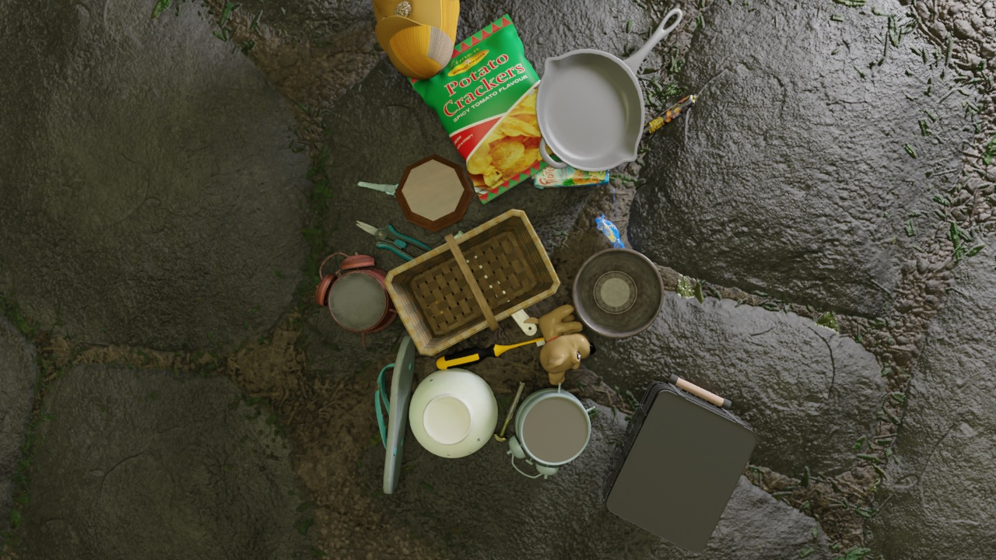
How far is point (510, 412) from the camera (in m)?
1.196
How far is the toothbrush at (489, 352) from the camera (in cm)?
121.2
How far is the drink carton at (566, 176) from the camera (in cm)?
119.0
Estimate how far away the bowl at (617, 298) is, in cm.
117.0
